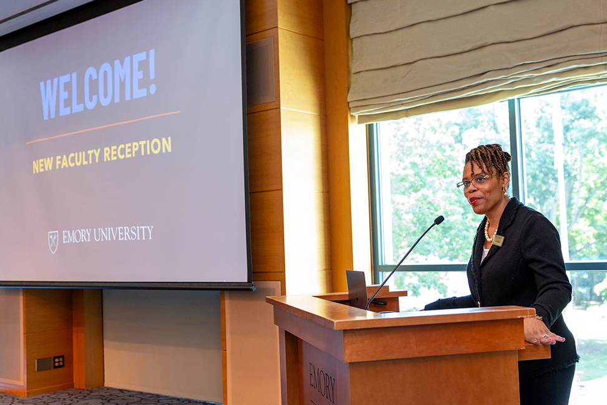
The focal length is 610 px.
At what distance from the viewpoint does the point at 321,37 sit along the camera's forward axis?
170 inches

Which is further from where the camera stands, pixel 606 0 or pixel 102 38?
pixel 102 38

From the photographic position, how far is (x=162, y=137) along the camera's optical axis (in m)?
4.30

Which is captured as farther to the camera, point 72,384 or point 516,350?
point 72,384

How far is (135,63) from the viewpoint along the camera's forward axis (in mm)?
4523

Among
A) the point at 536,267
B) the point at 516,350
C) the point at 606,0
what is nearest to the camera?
the point at 516,350

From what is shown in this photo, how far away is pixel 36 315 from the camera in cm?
553

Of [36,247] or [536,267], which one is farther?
[36,247]

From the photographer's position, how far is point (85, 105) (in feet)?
15.9

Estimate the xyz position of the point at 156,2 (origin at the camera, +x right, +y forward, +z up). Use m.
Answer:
(-1.06, 4.41, 1.45)

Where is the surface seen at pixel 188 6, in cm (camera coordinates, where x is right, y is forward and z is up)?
(-79, 420, 135)

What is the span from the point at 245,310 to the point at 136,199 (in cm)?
119

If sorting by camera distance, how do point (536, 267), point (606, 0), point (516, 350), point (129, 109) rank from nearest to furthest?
1. point (516, 350)
2. point (536, 267)
3. point (606, 0)
4. point (129, 109)

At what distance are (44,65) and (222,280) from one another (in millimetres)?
2718

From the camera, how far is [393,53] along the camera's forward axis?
3966 mm

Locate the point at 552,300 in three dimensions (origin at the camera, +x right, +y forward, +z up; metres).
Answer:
(0.73, 1.78, -0.29)

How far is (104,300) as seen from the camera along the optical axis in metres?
5.77

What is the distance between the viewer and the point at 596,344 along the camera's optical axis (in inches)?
136

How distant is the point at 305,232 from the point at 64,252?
2193 mm

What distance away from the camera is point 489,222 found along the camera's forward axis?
221 centimetres

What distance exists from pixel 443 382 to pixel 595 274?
232 cm

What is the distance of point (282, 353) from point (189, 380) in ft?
9.84

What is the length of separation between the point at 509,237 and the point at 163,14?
323 cm
